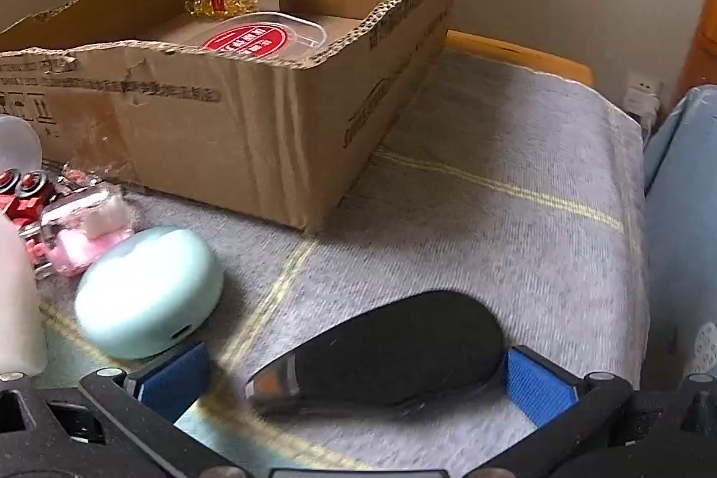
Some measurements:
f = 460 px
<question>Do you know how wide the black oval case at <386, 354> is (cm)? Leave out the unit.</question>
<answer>3.3</answer>
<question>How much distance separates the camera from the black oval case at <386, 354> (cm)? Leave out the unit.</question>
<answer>13.2</answer>
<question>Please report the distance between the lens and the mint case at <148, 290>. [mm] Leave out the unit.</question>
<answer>143</answer>
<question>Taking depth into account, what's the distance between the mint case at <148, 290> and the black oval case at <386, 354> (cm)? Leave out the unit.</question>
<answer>8.3</answer>
